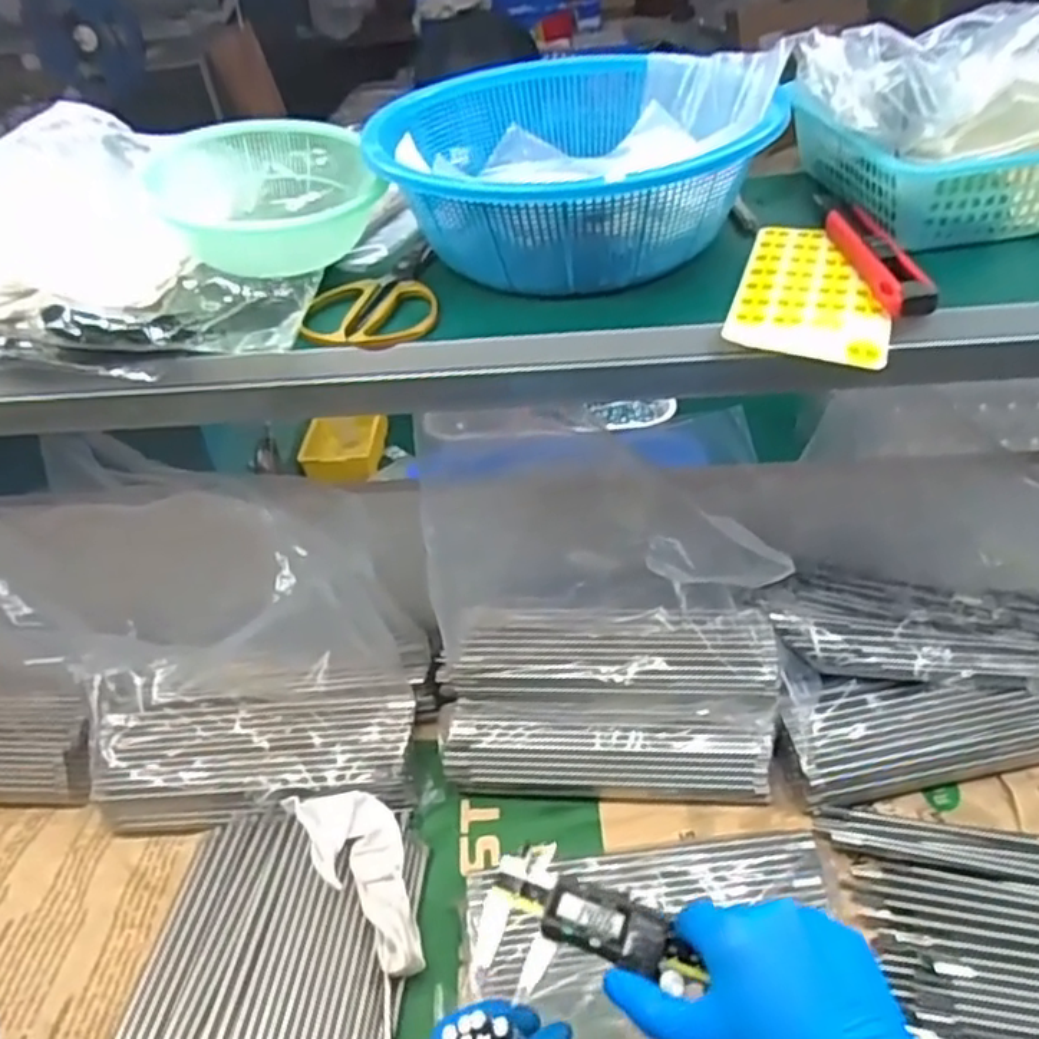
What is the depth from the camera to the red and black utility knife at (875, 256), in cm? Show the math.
Edge pixels: (826, 194), (925, 314)
Actual size parallel to the image plane ≈ 10.1 cm
Size in pixels = sqrt((925 - 826)^2 + (314 - 194)^2) = 156 px
Focal length ≈ 860 px
Depth = focal length * actual size / size in pixels = 860 * 10.1 / 156 = 55.7 cm
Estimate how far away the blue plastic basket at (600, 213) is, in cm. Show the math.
Edge pixels: (362, 154), (789, 107)
Actual size parallel to the image plane ≈ 30.2 cm
Size in pixels = sqrt((789 - 362)^2 + (154 - 107)^2) = 430 px
Depth = focal length * actual size / size in pixels = 860 * 30.2 / 430 = 60.4 cm
